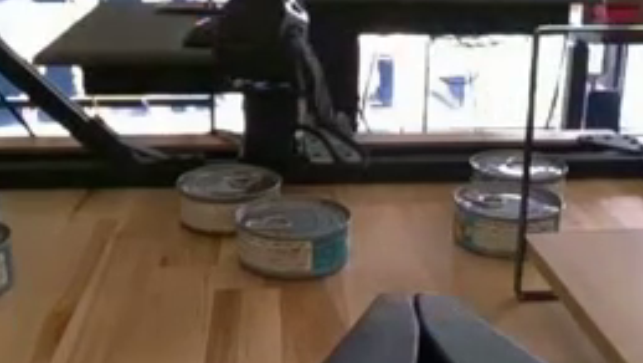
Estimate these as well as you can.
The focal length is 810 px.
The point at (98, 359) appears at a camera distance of 470 mm.
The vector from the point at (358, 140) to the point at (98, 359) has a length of 433 mm.
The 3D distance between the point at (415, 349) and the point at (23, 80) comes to 721 mm.
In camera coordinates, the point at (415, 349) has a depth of 86 mm.
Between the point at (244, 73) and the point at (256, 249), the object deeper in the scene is the point at (244, 73).
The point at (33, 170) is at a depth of 759 mm.
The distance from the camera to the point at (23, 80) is 741 mm.
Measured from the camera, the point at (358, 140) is 842 mm away.
